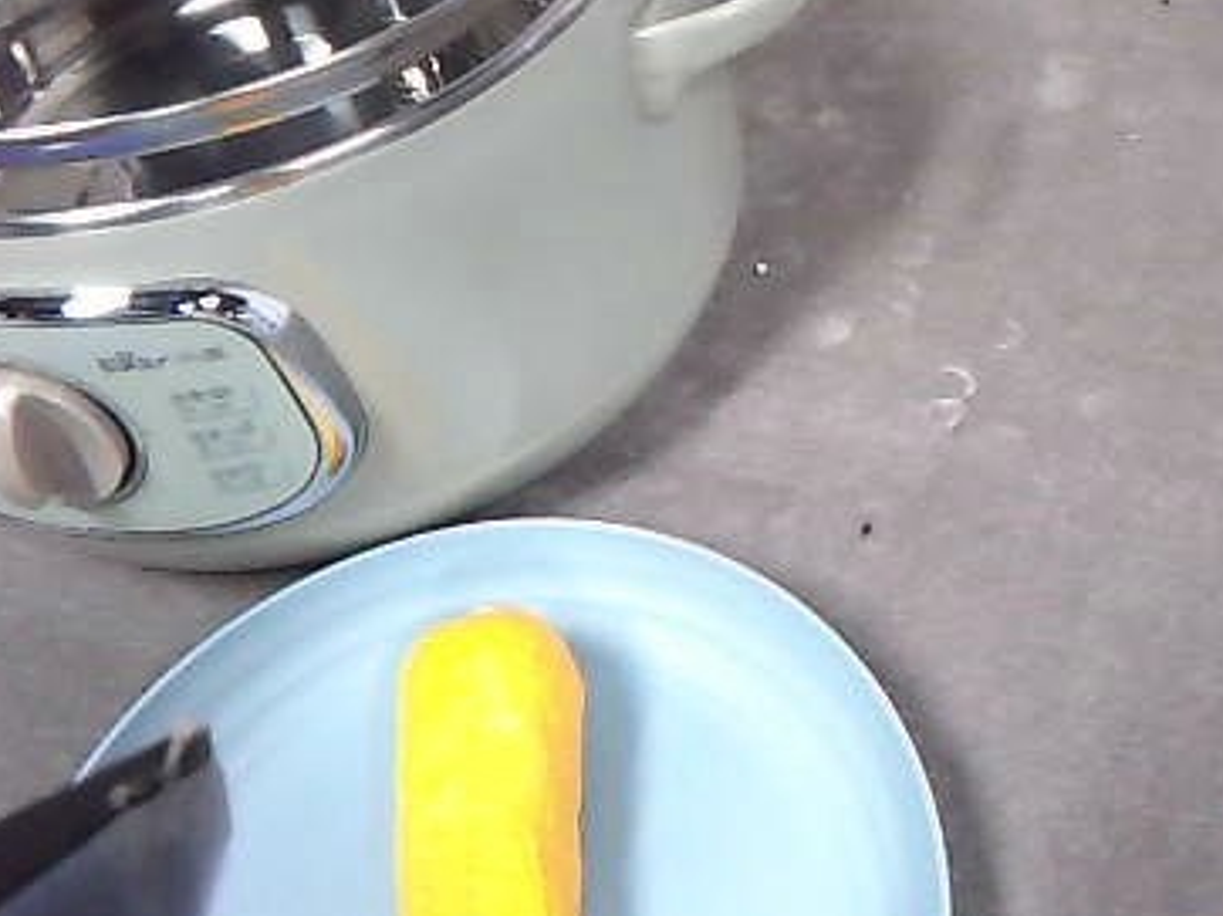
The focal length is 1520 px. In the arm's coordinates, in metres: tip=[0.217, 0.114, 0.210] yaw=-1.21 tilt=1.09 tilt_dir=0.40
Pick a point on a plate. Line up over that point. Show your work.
Plate: pixel (788, 833)
Spot straight below the gripper: below the picture
Offset right in the picture ≈ -0.007 m
Offset up in the picture ≈ 0.095 m
Picture right, in the arm's axes = (cos(yaw), sin(yaw)) = (cos(-1.21), sin(-1.21)) = (0.353, -0.936)
Picture up, in the arm's axes = (-sin(yaw), cos(yaw)) = (0.936, 0.353)
Move = offset right * picture right + offset up * picture up = -0.007 * (0.353, -0.936) + 0.095 * (0.936, 0.353) = (0.086, 0.040) m
New position = tip + move = (0.217, 0.114) + (0.086, 0.040) = (0.303, 0.154) m
Length of the move = sqrt(0.086^2 + 0.040^2) = 0.095 m
Already lined up (within 0.02 m)? 0.095 >= 0.02, so no
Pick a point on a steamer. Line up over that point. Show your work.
Steamer: pixel (565, 265)
Spot straight below the gripper: below the picture
Offset right in the picture ≈ -0.054 m
Offset up in the picture ≈ 0.199 m
Picture right, in the arm's axes = (cos(yaw), sin(yaw)) = (cos(-1.21), sin(-1.21)) = (0.353, -0.936)
Picture up, in the arm's axes = (-sin(yaw), cos(yaw)) = (0.936, 0.353)
Move = offset right * picture right + offset up * picture up = -0.054 * (0.353, -0.936) + 0.199 * (0.936, 0.353) = (0.167, 0.121) m
New position = tip + move = (0.217, 0.114) + (0.167, 0.121) = (0.384, 0.235) m
Length of the move = sqrt(0.167^2 + 0.121^2) = 0.206 m
Already lined up (within 0.02 m)? 0.206 >= 0.02, so no
